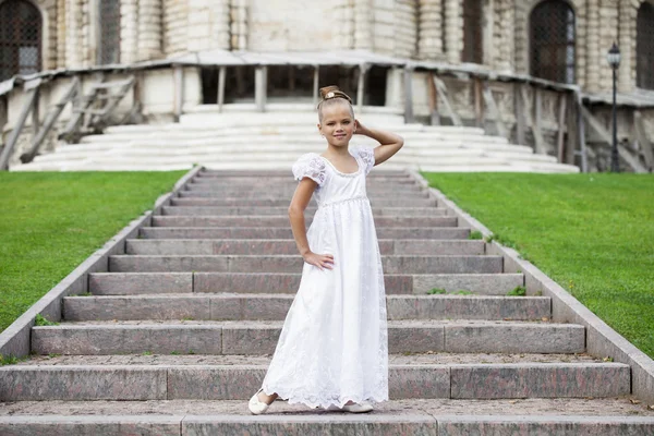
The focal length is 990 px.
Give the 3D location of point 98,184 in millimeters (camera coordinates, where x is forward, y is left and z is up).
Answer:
(16969, 3899, 568)

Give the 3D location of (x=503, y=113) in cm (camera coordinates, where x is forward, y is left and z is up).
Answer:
(2961, -524, 310)

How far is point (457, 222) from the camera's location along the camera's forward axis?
13109 millimetres

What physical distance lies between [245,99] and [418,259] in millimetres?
18318

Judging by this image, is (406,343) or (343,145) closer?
(343,145)

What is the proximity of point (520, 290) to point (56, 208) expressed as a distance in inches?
292

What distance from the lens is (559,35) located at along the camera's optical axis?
38.2 meters

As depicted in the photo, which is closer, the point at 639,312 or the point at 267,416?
the point at 267,416

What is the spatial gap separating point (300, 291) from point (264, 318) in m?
2.96

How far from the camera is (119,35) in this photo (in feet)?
109

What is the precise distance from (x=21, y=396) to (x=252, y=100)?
70.8 feet

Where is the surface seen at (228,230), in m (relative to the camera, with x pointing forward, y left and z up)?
(12.30, 1.22, -0.16)

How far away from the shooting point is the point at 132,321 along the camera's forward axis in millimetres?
8883

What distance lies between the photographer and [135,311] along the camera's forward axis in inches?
352

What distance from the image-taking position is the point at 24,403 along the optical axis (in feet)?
22.5

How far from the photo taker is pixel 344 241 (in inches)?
235

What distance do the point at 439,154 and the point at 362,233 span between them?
54.9 ft

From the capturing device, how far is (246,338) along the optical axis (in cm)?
800

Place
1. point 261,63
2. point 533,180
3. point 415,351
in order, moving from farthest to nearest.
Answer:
point 261,63, point 533,180, point 415,351

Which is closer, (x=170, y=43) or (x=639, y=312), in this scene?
(x=639, y=312)

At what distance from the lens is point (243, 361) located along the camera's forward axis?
302 inches

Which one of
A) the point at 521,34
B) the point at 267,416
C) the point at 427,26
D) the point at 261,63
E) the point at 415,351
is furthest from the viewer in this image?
the point at 521,34

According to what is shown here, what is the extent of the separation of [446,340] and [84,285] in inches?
146
